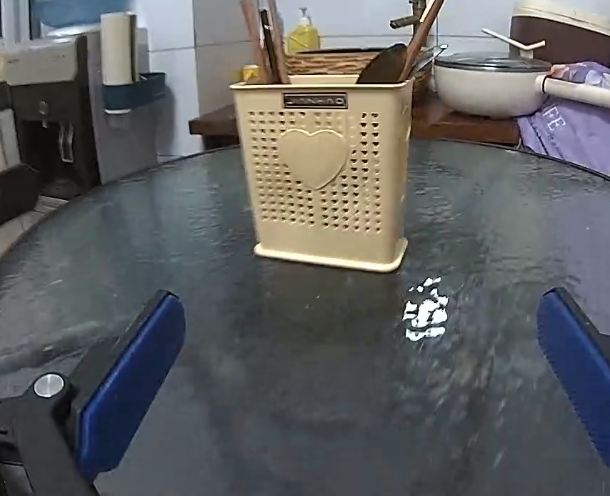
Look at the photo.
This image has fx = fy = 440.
the holder at (328,183) distance from viewpoint - 349 millimeters.
sensor-to-white pot at (496,90) distance - 807 millimeters.
camera range gap the spot at pixel (19,21) over the spot at pixel (418,201) - 466 millimeters.
the spot at pixel (597,10) rearward offset from the spot at pixel (381,439) - 749 millimeters.
